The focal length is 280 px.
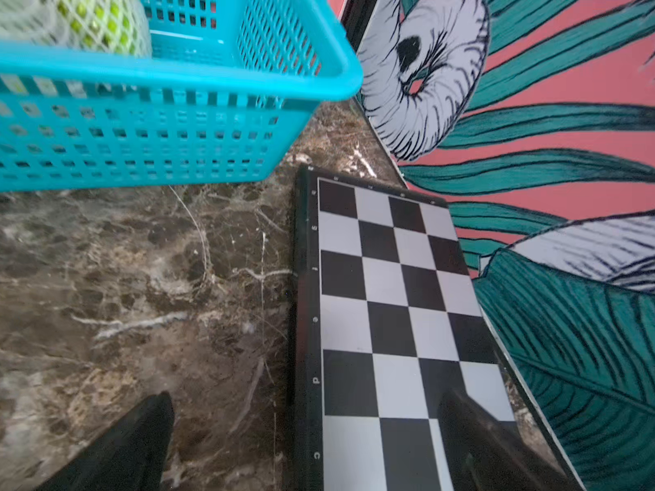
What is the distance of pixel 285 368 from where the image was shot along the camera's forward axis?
177 mm

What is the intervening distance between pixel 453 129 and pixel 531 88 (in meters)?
0.08

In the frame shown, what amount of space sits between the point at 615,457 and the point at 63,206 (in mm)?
462

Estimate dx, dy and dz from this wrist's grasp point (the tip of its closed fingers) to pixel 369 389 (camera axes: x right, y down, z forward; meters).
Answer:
(0.033, 0.026, 0.070)

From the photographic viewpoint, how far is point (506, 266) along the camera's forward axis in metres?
0.31

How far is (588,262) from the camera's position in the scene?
0.26 metres

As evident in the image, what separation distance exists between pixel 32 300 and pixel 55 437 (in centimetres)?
7.0

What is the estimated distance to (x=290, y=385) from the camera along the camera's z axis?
17.3cm

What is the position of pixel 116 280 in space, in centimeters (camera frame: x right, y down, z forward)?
(-13.3, 2.0, 16.0)

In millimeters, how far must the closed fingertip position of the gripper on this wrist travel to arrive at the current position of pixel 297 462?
66

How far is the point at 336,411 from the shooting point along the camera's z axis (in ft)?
0.49

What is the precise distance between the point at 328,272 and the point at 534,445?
20.3 cm

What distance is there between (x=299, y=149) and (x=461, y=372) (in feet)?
0.76

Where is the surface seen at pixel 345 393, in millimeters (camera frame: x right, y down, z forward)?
(10, 79, 157)

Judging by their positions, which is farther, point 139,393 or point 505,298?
point 505,298

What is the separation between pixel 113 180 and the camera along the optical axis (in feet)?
0.57

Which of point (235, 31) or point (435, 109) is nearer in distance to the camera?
point (235, 31)

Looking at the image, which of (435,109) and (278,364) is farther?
(435,109)

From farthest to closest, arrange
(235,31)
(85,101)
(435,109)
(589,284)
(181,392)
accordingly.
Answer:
1. (435,109)
2. (235,31)
3. (589,284)
4. (181,392)
5. (85,101)

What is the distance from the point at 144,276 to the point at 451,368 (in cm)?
21.2

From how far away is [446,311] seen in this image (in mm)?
218

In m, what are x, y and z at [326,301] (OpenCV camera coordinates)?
(-0.002, 0.034, 0.180)

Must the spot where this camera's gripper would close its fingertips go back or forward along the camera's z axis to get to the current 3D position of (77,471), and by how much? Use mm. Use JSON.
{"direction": "back", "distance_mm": 38}

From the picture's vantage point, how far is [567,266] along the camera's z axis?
271 millimetres

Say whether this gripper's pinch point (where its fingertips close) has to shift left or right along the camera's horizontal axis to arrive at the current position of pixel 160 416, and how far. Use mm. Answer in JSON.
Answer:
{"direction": "left", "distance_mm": 45}

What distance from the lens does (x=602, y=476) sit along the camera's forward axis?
25.8 cm

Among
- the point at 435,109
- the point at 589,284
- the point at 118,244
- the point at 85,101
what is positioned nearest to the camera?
the point at 85,101
